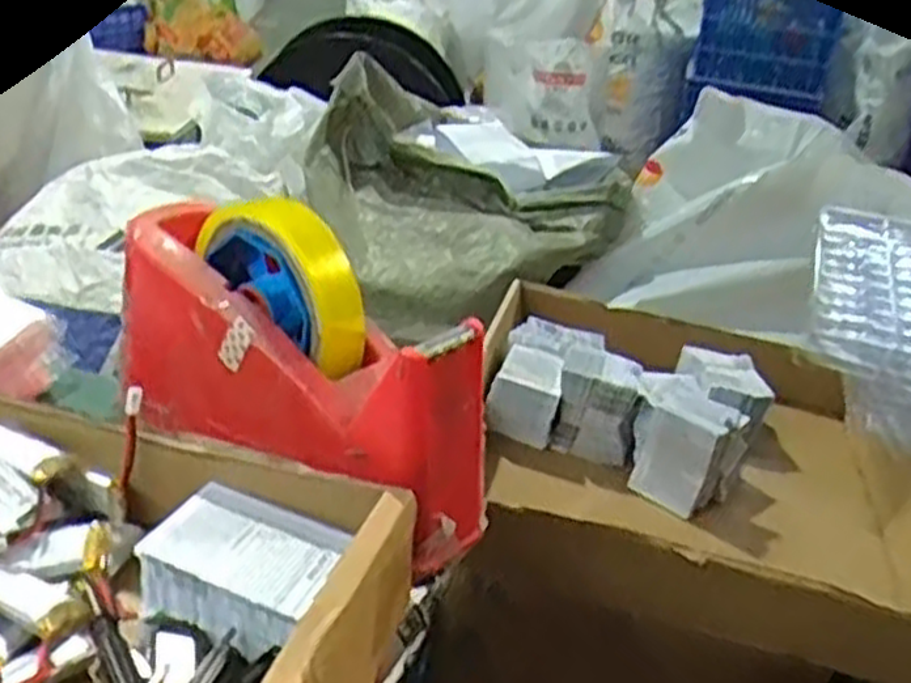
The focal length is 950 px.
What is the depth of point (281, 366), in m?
0.380
